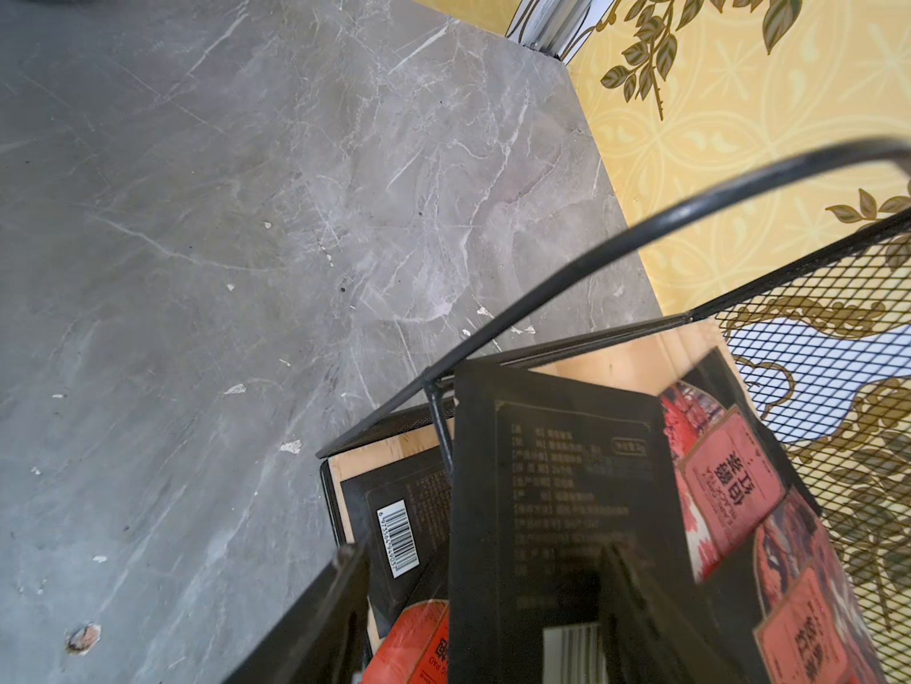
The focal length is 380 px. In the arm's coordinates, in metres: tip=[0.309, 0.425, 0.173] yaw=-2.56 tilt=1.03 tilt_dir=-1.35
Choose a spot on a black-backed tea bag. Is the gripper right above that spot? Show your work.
Black-backed tea bag: pixel (557, 485)
Going straight down, the gripper lands at: (479, 562)
Offset right in the picture ≈ 0.017 m
Offset up in the picture ≈ 0.017 m
Picture right, in the arm's axes = (cos(yaw), sin(yaw)) = (cos(-2.56), sin(-2.56)) = (-0.836, -0.549)
Picture up, in the arm's axes = (-sin(yaw), cos(yaw)) = (0.549, -0.836)
Move = offset right × picture right + offset up × picture up = 0.017 × (-0.836, -0.549) + 0.017 × (0.549, -0.836) = (-0.005, -0.024) m
Goal = tip + move = (0.309, 0.425) + (-0.005, -0.024) = (0.304, 0.401) m
Distance to move = √((-0.005)² + (-0.024)²) = 0.025 m
Lined up (within 0.02 m)? 0.025 ≥ 0.02, so no
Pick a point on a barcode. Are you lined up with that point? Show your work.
Barcode: pixel (398, 533)
Going straight down, the gripper lands at: (479, 562)
Offset right in the picture ≈ 0.031 m (as if seen from straight overhead; perspective puts the point's pixel left of the landing spot)
Offset up in the picture ≈ 0.011 m
Picture right, in the arm's axes = (cos(yaw), sin(yaw)) = (cos(-2.56), sin(-2.56)) = (-0.836, -0.549)
Picture up, in the arm's axes = (-sin(yaw), cos(yaw)) = (0.549, -0.836)
Move = offset right × picture right + offset up × picture up = 0.031 × (-0.836, -0.549) + 0.011 × (0.549, -0.836) = (-0.020, -0.026) m
Goal = tip + move = (0.309, 0.425) + (-0.020, -0.026) = (0.289, 0.399) m
Distance to move = √((-0.020)² + (-0.026)²) = 0.033 m
Lined up (within 0.02 m)? 0.033 ≥ 0.02, so no
